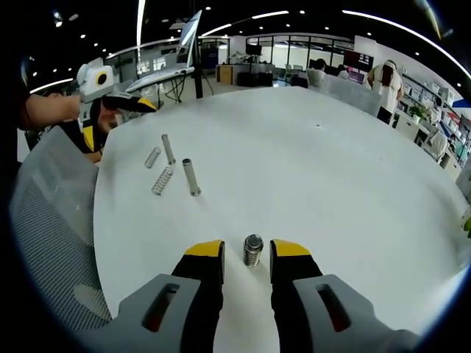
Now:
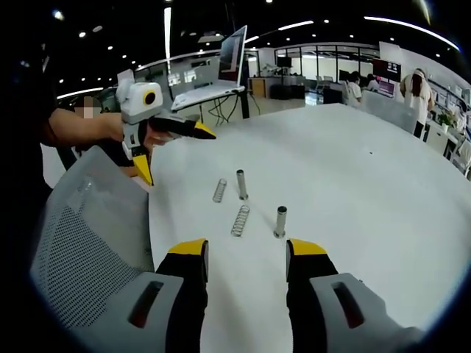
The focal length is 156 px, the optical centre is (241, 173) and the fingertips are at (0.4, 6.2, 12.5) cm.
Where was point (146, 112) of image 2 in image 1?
[99, 92]
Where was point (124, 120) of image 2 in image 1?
[81, 100]
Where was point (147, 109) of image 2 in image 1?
[99, 88]
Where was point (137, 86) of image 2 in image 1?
[93, 69]
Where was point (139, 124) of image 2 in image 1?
[92, 102]
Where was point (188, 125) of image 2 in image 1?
[133, 101]
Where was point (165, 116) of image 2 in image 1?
[115, 94]
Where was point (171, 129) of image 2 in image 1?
[120, 105]
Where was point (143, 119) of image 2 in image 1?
[96, 98]
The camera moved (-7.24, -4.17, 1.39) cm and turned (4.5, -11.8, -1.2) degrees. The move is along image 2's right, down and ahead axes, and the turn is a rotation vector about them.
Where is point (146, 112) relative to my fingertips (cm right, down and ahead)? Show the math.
Same point in image 1: (99, 92)
Lens distortion: too large to triangulate
Depth ≈ 20.3 cm
Right of the camera ≈ -15.2 cm
Down from the camera ≈ -9.7 cm
From the fingertips = (right, down, depth) - fingertips = (-15.2, -9.7, 20.3) - (0.4, 6.2, 12.5) = (-15.6, -15.9, 7.8) cm
Between the fingers? no
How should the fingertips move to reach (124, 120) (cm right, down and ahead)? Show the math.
Same point in image 1: (81, 100)
Lens distortion: too large to triangulate
Depth ≈ 20.2 cm
Right of the camera ≈ -20.2 cm
Down from the camera ≈ -9.2 cm
From the fingertips = (right, down, depth) - fingertips = (-20.2, -9.2, 20.2) - (0.4, 6.2, 12.5) = (-20.6, -15.4, 7.7) cm
Between the fingers? no
